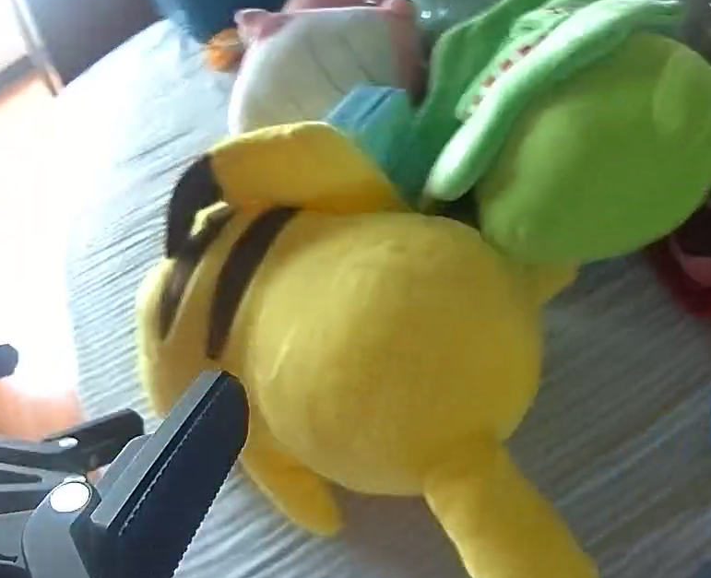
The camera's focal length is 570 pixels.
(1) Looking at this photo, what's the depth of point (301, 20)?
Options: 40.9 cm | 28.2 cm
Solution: 40.9 cm
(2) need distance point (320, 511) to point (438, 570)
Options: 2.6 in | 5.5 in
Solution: 2.6 in
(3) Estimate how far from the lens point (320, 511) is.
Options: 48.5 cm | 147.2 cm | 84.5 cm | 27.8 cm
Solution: 27.8 cm
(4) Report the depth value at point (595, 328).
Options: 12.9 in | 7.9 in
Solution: 12.9 in
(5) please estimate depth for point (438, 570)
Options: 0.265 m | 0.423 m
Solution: 0.265 m
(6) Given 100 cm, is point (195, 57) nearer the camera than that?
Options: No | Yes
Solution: Yes
